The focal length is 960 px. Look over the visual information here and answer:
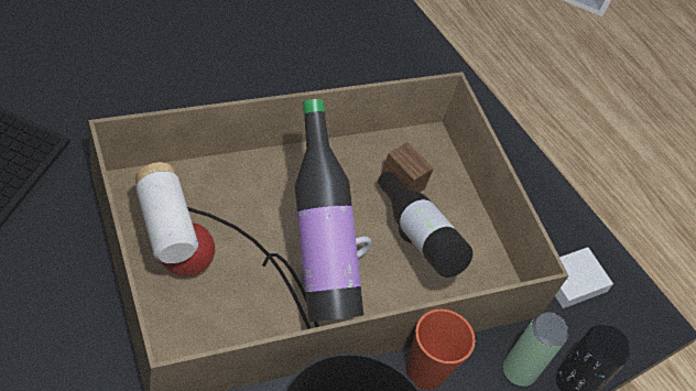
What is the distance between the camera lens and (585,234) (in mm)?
1585

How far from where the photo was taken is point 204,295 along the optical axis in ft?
4.53

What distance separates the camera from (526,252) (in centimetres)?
146.7

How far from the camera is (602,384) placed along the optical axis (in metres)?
1.35

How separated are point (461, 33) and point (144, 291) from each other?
1683 mm

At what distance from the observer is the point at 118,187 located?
4.801 feet

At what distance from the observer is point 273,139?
1552 millimetres

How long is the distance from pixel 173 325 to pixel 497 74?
64.19 inches

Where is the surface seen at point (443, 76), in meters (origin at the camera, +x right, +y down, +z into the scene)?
(0.155, -0.193, 1.568)

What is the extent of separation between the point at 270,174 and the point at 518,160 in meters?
0.43

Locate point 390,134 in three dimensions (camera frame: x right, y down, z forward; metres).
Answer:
(0.072, -0.102, 1.629)

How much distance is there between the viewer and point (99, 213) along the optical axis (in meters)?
1.43

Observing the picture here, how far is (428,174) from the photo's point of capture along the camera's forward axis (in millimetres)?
1535

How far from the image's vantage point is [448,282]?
4.833ft

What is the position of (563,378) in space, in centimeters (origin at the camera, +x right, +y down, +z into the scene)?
(31.1, 26.4, 138.3)

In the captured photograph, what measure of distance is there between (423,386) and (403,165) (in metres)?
0.36
